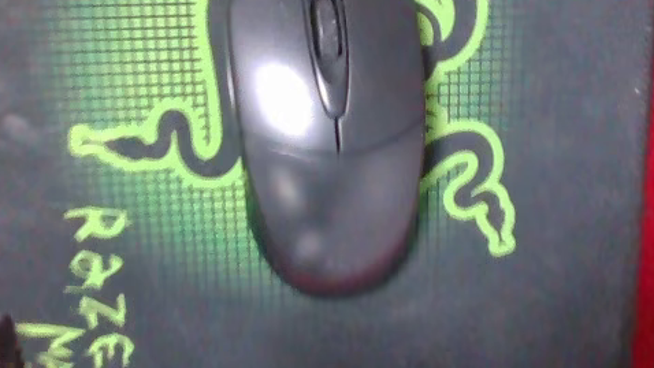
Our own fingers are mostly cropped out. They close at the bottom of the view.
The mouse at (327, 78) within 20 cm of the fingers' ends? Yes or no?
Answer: yes
